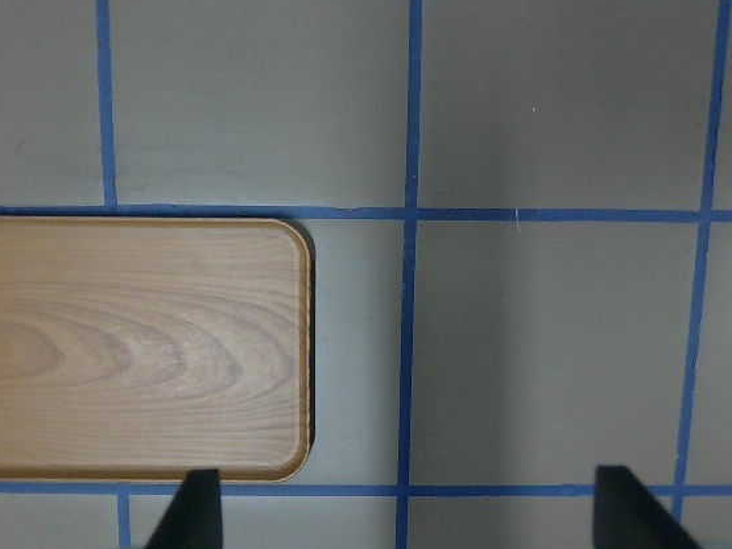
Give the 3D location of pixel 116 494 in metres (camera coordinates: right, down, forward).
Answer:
(-0.216, 0.191, 0.531)

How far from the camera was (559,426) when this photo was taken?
1.744ft

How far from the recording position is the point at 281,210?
49.5 cm

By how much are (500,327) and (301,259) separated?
0.177 metres

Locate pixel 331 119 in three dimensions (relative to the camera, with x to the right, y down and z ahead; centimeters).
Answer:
(-2.7, -12.4, 48.5)

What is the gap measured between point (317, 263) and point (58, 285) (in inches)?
8.40

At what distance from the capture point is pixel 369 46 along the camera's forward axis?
1.562 ft

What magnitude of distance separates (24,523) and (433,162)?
470 millimetres

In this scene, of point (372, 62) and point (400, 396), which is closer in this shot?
point (372, 62)

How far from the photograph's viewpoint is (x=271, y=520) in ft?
1.767

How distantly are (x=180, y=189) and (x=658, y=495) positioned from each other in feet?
1.604

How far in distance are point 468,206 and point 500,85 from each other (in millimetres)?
99

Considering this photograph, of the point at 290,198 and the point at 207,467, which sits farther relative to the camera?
the point at 207,467

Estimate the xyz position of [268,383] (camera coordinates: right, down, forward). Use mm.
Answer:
(-82, 92, 517)

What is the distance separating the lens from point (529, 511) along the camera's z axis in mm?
544

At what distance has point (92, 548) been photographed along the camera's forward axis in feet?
1.767

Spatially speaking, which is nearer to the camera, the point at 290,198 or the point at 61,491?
the point at 290,198

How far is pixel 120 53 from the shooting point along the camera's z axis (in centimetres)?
47.2

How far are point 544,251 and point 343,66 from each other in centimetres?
22.2

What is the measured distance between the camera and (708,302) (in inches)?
20.36

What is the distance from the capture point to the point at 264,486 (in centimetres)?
53.3
